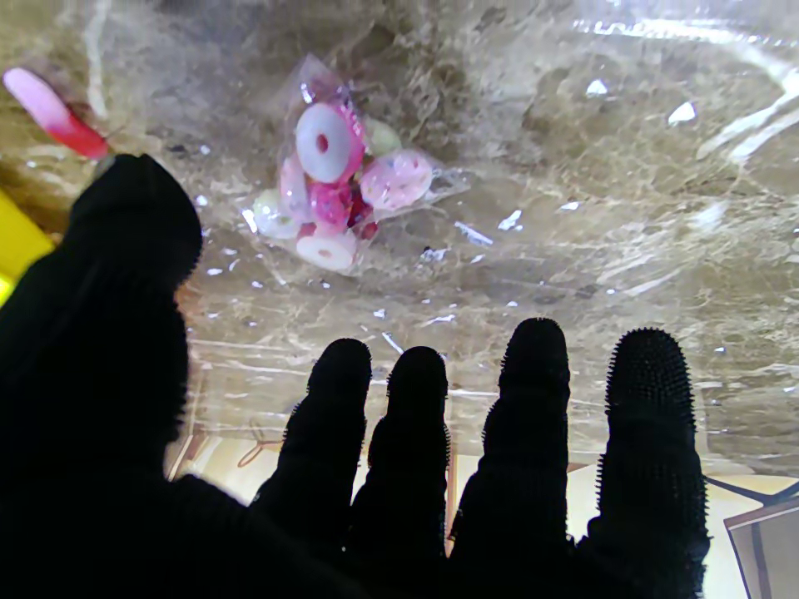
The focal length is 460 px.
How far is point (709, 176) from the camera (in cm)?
13.5
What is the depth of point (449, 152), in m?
0.138
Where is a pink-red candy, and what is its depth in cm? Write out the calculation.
Pixel: (398, 175)
Opposite edges: (362, 194), (432, 166)
Size in the image = √((432 − 362)² + (194 − 166)²) = 75 px
True size ≈ 2.5 cm
Depth = focal length × true size ÷ size in the image = 460 × 2.5 ÷ 75 = 15.3 cm
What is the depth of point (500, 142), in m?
0.132
